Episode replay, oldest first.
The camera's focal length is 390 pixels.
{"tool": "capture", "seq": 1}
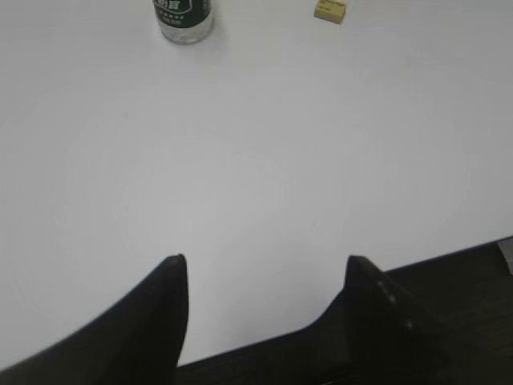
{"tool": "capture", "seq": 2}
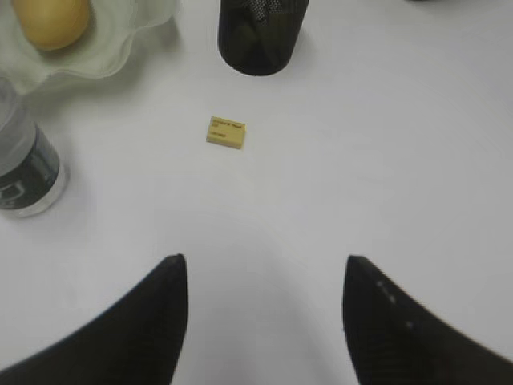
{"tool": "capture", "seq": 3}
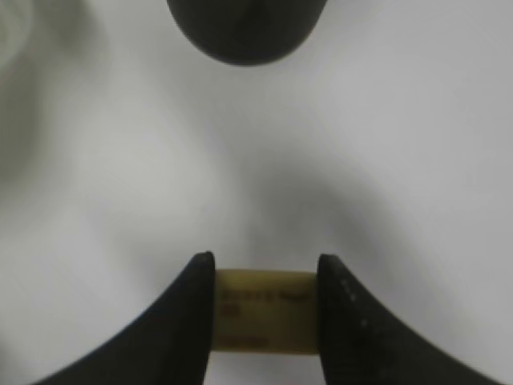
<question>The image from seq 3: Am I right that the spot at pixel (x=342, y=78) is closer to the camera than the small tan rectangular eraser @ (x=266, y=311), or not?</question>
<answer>no</answer>
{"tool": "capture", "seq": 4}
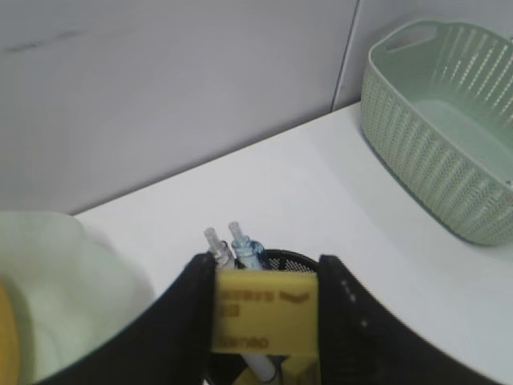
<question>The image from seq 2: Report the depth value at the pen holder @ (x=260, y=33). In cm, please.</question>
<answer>Around 33.9 cm.</answer>
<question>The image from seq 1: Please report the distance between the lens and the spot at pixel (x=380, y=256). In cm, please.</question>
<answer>32.9 cm or so.</answer>
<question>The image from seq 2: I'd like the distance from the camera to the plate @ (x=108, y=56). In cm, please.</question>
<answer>The camera is 33.8 cm from the plate @ (x=108, y=56).</answer>
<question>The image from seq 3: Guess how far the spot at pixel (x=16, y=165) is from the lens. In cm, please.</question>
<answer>17.5 cm, roughly.</answer>
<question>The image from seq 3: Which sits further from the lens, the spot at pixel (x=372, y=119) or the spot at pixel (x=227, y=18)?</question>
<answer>The more distant is the spot at pixel (x=372, y=119).</answer>
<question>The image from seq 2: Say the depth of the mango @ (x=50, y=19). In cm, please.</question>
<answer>Its depth is about 32.6 cm.</answer>
